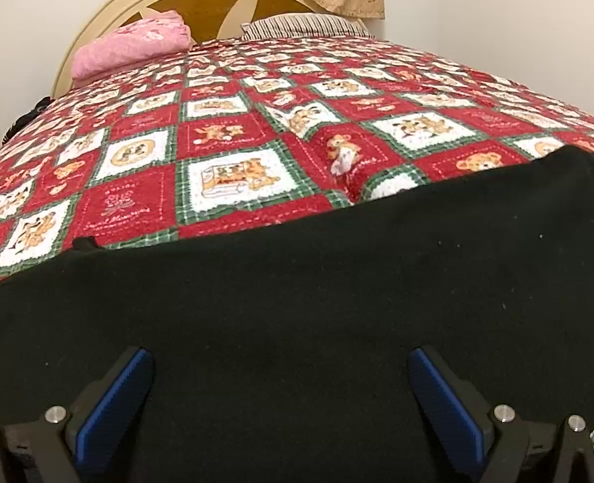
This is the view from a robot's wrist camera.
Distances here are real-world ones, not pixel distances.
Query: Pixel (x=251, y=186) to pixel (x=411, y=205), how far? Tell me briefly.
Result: Estimated: 0.104 metres.
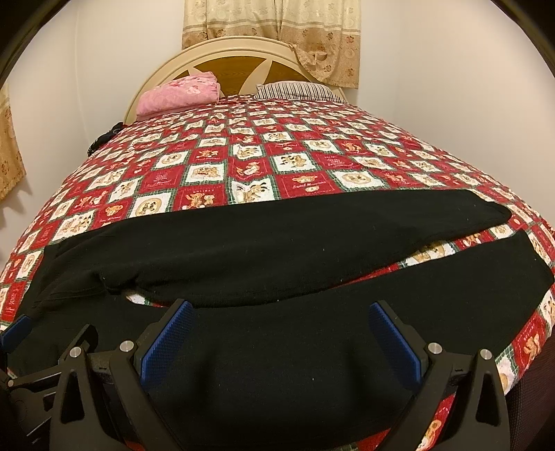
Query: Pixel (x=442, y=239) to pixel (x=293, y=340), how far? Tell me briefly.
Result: Estimated: 0.228 metres.
